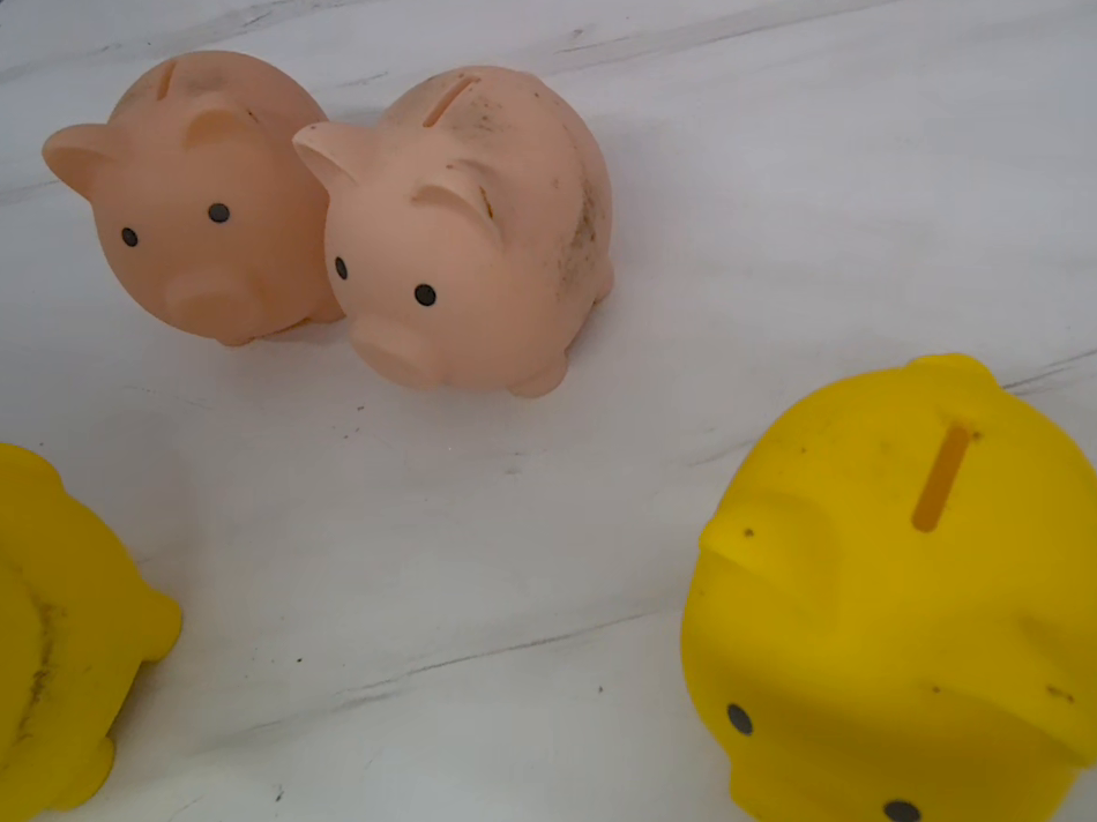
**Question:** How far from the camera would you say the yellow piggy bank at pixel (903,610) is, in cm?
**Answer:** Close to 15.1 centimetres.

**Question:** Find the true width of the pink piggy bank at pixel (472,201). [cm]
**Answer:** I'd estimate 10.3 centimetres.

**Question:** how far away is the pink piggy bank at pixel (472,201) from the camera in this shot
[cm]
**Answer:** Roughly 23.4 centimetres from the viewpoint.

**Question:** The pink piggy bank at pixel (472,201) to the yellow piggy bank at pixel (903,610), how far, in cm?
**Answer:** It's about 16.1 centimetres.

